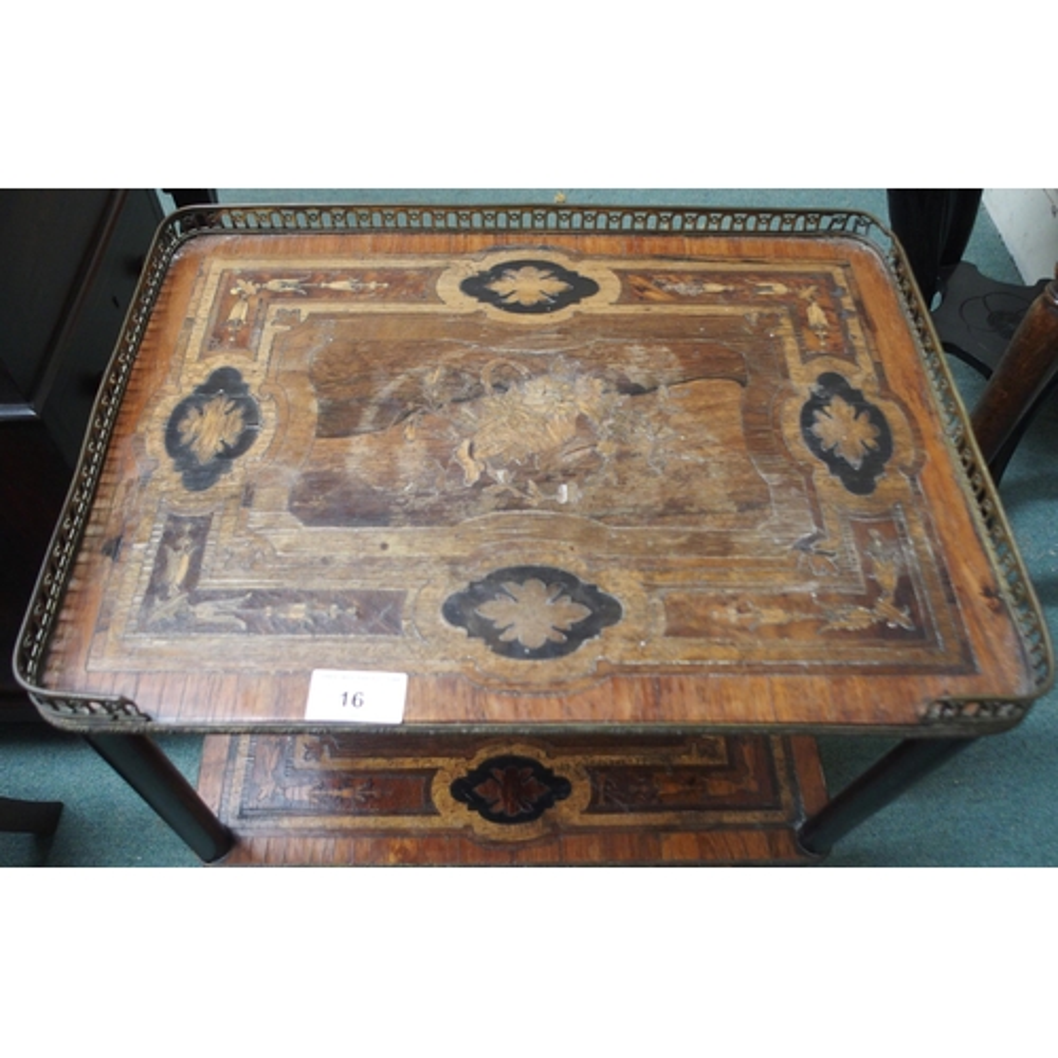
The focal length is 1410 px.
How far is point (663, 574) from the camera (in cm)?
82.1
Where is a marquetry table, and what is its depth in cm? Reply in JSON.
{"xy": [525, 536], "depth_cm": 83.5}
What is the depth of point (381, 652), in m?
0.79
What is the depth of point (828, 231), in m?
0.98
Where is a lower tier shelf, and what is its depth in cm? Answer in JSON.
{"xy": [513, 800], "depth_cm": 98.8}
